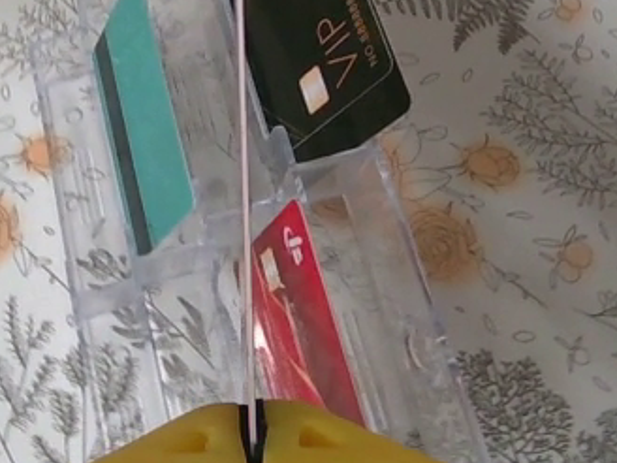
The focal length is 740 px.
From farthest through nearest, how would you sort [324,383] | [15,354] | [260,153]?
[15,354]
[260,153]
[324,383]

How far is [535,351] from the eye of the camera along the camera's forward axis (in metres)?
0.271

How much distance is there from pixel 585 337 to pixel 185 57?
0.186 meters

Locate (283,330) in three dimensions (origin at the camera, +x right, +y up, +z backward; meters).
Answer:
(-0.007, -0.025, -0.196)

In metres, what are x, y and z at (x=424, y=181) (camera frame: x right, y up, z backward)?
(0.044, 0.020, -0.287)

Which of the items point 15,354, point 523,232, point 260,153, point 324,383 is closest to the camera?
point 324,383

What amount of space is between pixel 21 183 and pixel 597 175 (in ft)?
0.732

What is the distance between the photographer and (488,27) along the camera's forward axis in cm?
30.7

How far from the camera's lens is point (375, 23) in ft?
0.587

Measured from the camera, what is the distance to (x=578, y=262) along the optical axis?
0.280 metres

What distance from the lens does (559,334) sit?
273mm

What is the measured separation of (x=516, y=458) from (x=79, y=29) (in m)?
0.235

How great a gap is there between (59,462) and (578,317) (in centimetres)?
18.9

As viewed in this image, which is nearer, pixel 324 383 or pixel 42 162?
pixel 324 383

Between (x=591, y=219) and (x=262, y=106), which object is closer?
(x=262, y=106)

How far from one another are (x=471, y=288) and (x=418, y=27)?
11.0 cm

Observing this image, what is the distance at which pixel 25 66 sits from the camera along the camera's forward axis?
11.57 inches

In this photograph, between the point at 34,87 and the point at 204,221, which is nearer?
the point at 204,221

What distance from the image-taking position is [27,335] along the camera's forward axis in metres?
0.264

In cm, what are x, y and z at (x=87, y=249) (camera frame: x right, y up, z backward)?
(-8.4, -0.7, -27.3)

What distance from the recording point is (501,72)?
0.301 m

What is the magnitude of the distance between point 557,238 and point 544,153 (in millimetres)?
34

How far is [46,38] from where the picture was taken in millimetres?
298
